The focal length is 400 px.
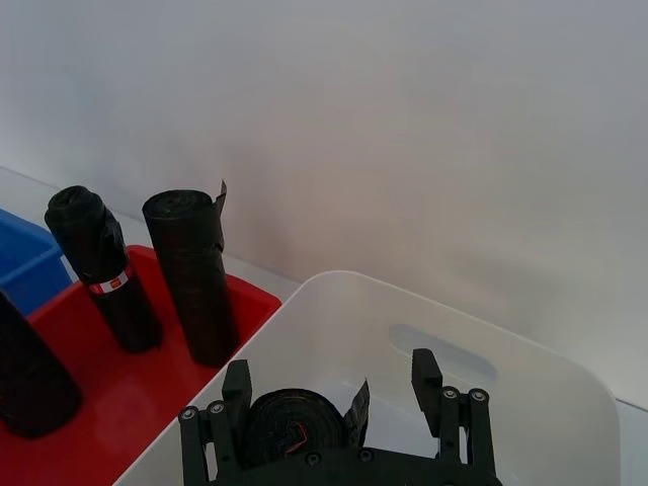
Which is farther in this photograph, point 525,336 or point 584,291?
point 525,336

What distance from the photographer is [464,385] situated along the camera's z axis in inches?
11.31

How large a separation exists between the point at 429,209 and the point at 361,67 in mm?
118

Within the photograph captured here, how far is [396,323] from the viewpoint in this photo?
0.289 m

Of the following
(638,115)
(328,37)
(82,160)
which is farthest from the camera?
(82,160)

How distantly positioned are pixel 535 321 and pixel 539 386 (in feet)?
0.309

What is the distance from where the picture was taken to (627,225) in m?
0.251

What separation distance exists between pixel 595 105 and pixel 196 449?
0.259 meters

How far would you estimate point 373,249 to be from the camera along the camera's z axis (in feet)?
1.214

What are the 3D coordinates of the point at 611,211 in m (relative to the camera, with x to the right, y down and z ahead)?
(0.184, -0.021, 0.251)

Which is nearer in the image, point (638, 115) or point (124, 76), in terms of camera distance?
point (638, 115)

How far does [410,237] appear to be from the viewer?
1.118 feet

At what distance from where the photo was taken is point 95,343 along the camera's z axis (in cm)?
36.3

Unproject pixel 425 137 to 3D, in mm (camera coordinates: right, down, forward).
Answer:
(74, -75, 282)

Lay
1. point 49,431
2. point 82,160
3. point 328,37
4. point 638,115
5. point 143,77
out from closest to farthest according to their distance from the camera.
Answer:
point 638,115 < point 328,37 < point 49,431 < point 143,77 < point 82,160

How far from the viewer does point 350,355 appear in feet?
1.071

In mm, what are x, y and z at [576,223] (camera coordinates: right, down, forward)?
(171, -14, 266)

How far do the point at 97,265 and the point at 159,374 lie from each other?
0.117 metres

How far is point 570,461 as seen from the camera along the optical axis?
235 mm

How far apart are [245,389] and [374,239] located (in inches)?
9.03

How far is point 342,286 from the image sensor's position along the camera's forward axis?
0.294 meters

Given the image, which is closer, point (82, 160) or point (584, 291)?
point (584, 291)

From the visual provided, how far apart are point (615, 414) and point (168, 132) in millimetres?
422
